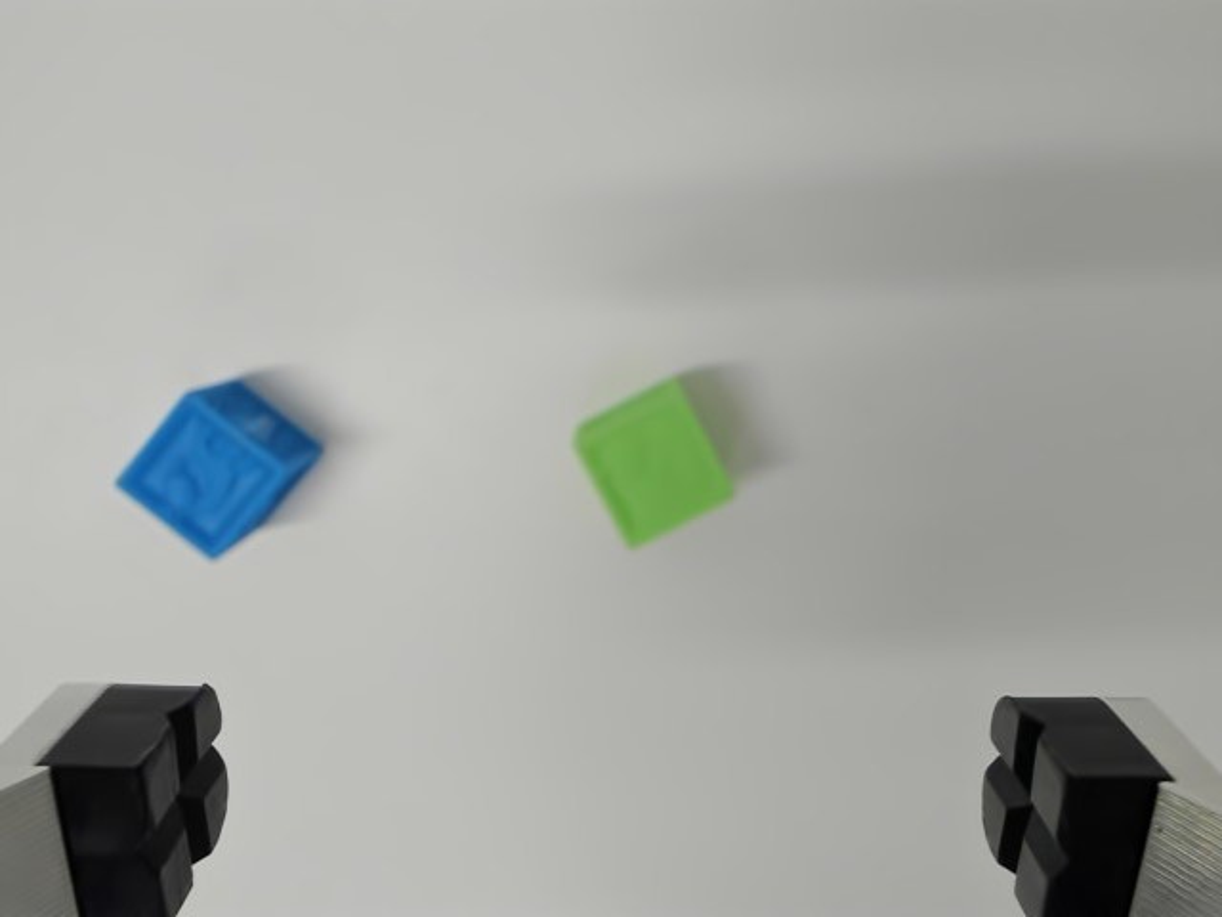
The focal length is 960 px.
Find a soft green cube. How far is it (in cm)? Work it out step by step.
Location: (646, 453)
Edge pixels: (600, 490), (705, 435)
Span in the image = sqrt((705 - 600)^2 + (490 - 435)^2) = 119 px
Physical span: about 5.2 cm
Depth = focal length * physical span / span in the image = 960 * 5.2 / 119 = 41.9 cm
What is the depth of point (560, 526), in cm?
47.7
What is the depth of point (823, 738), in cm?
49.4
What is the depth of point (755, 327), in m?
0.461
